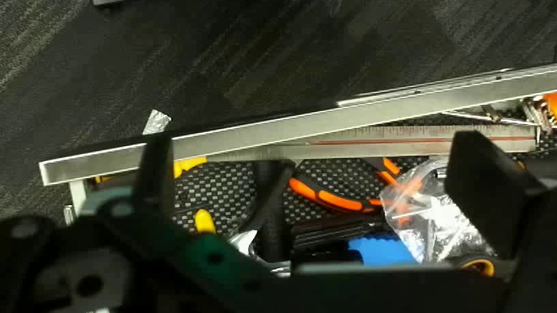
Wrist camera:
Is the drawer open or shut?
Open

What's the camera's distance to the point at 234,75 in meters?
1.46

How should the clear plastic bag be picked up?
Gently, pinching a loose fold

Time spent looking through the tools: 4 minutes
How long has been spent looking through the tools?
4 minutes

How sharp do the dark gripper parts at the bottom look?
Blurry and out of focus

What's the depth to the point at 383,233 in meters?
0.55

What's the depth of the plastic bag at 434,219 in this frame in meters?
0.55

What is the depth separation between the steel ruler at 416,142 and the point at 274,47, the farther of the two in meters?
0.94

